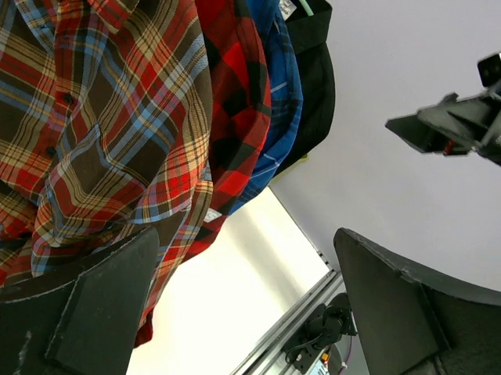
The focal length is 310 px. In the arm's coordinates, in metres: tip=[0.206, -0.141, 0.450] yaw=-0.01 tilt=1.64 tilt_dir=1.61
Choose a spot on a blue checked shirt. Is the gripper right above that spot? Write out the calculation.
Blue checked shirt: pixel (280, 141)
Going straight down, the gripper lands: below the picture
Error right in the picture ≈ 0.088 m
Error up in the picture ≈ 0.217 m
Picture right, in the arm's axes = (cos(yaw), sin(yaw)) = (cos(-0.01), sin(-0.01)) = (1.000, -0.010)
Picture up, in the arm's axes = (-sin(yaw), cos(yaw)) = (0.010, 1.000)
Move = error right × picture right + error up × picture up = 0.088 × (1.000, -0.010) + 0.217 × (0.010, 1.000) = (0.090, 0.216) m
Target = tip + move = (0.206, -0.141) + (0.090, 0.216) = (0.296, 0.075) m
Length of the move = √(0.090² + 0.216²) = 0.234 m
Lined up (within 0.02 m)? 0.234 ≥ 0.02, so no
